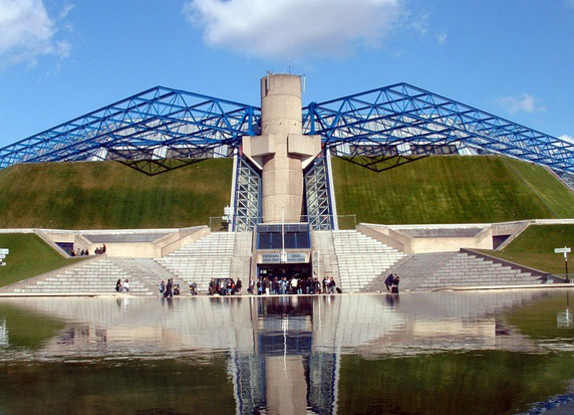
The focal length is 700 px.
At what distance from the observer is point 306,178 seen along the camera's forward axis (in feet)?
256

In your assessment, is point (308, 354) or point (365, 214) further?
point (365, 214)

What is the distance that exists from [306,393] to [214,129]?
66.7 metres

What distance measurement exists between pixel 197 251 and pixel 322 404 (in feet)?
171

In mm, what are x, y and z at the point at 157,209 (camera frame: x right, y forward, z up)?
(-13859, 75047, -213)

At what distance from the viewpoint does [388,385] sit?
10.2 metres

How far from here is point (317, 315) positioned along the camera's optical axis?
2533 cm

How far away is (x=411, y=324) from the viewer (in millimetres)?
20092

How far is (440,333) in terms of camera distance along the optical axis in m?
17.4

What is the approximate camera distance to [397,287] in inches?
1793

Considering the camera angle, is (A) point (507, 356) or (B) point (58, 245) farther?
(B) point (58, 245)

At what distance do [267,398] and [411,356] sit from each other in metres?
4.47

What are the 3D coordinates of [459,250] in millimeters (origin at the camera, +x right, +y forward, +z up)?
(13894, 56948, -3483)

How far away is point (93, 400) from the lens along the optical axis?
9636mm

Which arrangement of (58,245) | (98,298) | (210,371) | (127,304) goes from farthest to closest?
(58,245) > (98,298) > (127,304) > (210,371)

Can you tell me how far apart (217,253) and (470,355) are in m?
48.3

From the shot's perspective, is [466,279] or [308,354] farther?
[466,279]

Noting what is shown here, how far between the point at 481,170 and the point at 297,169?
70.6ft

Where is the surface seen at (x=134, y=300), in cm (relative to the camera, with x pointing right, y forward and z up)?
(-861, 3985, -529)

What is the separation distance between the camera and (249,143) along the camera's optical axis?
74806 mm

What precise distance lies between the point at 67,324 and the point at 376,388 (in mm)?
14876

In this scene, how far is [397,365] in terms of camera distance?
477 inches

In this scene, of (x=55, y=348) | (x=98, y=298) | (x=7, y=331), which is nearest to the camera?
(x=55, y=348)
